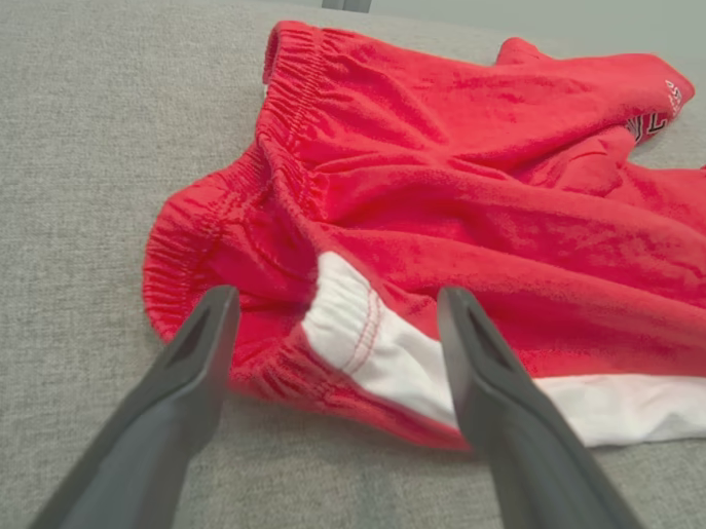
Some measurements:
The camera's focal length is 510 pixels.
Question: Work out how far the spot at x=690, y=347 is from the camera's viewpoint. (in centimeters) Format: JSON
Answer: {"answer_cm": 17.2}

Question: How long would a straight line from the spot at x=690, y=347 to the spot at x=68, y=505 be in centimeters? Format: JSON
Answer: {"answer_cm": 18.6}

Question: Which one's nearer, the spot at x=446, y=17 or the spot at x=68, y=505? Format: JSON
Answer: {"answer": "spot at x=68, y=505"}

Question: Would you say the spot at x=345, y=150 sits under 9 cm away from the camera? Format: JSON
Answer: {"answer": false}

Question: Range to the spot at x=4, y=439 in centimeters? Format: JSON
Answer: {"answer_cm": 11.4}

